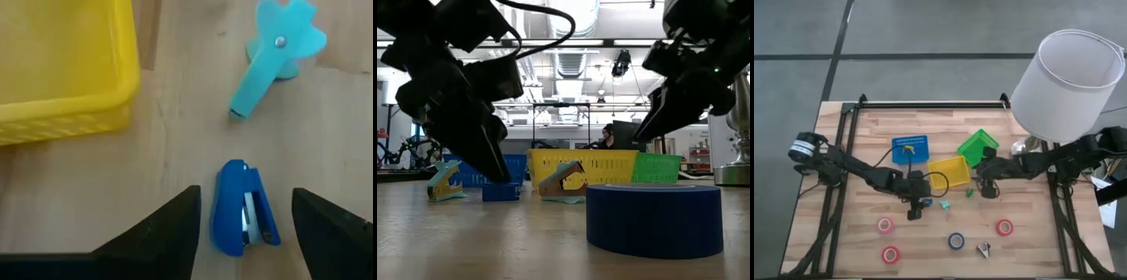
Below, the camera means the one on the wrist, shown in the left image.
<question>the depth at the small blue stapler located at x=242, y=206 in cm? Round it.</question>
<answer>~11 cm</answer>
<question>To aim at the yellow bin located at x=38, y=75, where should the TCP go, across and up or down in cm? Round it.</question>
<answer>left by 10 cm, up by 5 cm</answer>
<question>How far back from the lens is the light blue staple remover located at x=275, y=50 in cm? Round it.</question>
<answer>~11 cm</answer>
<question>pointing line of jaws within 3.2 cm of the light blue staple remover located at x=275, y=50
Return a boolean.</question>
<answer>false</answer>
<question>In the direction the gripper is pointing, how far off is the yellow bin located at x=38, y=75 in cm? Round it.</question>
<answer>~3 cm</answer>
